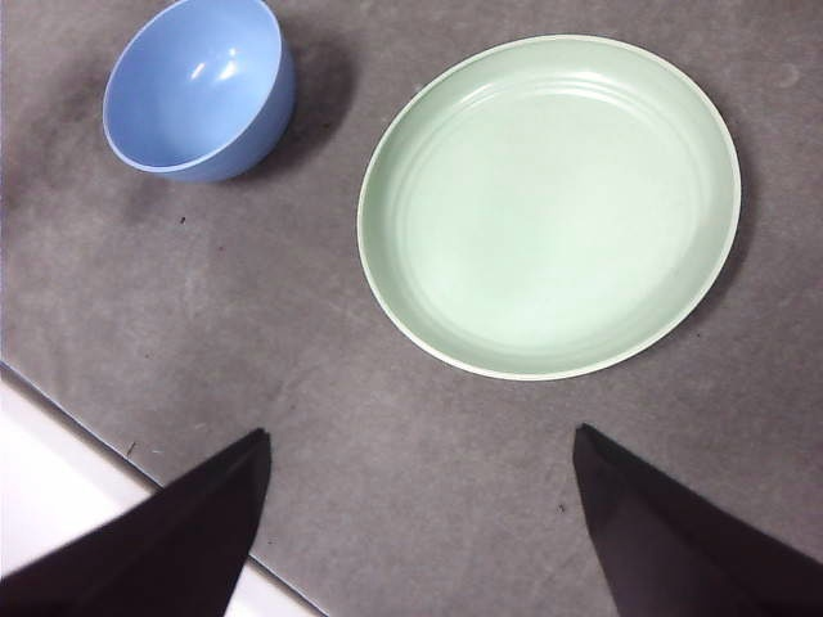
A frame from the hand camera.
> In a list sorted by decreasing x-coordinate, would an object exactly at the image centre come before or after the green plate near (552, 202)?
After.
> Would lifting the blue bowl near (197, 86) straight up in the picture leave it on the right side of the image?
No.
